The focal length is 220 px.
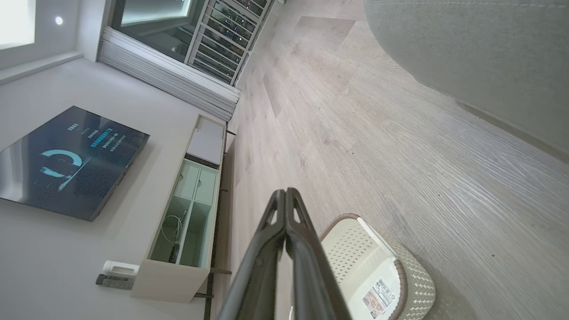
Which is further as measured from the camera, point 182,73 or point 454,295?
point 182,73

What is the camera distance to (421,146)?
22.45 inches

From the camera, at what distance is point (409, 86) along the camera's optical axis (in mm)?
673

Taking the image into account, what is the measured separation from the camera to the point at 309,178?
1.00 meters

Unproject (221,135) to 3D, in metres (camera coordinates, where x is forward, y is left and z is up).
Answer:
(2.700, 0.756, 0.299)

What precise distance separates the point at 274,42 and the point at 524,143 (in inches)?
119.78

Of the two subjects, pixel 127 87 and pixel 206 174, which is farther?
pixel 127 87

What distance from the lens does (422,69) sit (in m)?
0.34

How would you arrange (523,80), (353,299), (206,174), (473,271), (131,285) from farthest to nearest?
1. (206,174)
2. (131,285)
3. (353,299)
4. (473,271)
5. (523,80)

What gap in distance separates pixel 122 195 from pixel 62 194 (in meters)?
0.37

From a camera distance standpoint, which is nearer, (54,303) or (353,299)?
(353,299)

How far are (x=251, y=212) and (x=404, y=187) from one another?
1.08 metres

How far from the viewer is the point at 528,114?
8.86 inches

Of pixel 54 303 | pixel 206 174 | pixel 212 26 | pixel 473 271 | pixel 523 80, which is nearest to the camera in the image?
pixel 523 80

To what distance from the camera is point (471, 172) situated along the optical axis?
0.45m

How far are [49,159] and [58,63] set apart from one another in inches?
82.16

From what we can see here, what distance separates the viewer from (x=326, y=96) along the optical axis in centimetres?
112.7

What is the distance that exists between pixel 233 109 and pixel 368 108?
11.658ft

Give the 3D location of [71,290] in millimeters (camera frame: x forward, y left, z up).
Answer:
(1152, 1154, -704)

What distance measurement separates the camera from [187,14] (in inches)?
149.64

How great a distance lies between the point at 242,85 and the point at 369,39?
3448mm

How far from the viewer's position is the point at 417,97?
2.083ft

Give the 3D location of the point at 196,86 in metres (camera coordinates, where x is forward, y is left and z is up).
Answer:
(3.762, 1.481, 1.267)
